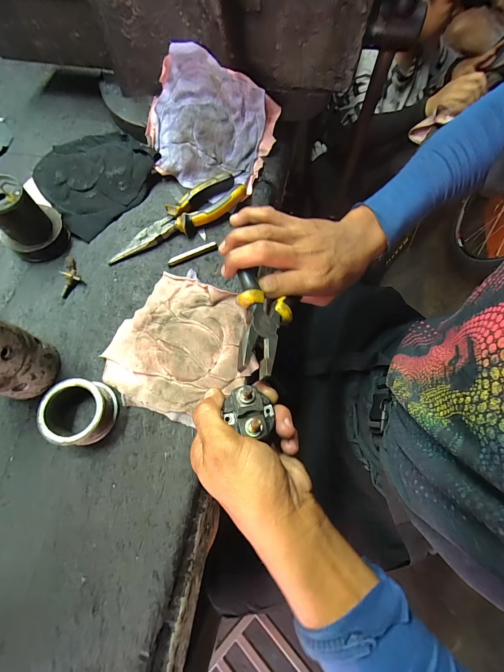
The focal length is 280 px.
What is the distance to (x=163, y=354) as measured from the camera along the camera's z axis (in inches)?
12.28

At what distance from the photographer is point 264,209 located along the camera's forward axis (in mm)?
285

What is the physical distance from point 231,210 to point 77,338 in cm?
25.1

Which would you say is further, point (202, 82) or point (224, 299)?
point (202, 82)

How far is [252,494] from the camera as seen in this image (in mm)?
180

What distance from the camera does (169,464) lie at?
28.5 cm

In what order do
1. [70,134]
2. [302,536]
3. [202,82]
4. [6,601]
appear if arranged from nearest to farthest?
[302,536]
[6,601]
[202,82]
[70,134]

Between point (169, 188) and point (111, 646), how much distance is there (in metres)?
0.500

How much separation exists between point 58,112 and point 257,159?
36.7cm

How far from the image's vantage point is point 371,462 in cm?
41.4

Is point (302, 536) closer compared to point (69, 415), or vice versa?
point (302, 536)

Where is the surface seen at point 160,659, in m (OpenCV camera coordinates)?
(-0.082, 0.290, 0.252)

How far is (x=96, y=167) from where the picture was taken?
39.7 centimetres

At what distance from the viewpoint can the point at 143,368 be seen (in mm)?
307

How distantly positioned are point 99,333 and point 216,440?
0.736ft

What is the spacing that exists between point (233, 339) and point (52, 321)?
0.734 ft

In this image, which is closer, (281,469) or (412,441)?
(281,469)

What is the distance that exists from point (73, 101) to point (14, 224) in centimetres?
32.0

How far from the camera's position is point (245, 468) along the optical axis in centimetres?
18.5

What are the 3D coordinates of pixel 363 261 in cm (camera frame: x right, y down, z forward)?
(11.8, -7.9, 29.7)

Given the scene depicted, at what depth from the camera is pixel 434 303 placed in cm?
127.9

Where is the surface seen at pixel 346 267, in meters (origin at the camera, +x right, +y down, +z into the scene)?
(0.096, -0.069, 0.283)

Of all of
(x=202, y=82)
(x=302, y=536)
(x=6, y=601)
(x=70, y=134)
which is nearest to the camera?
(x=302, y=536)
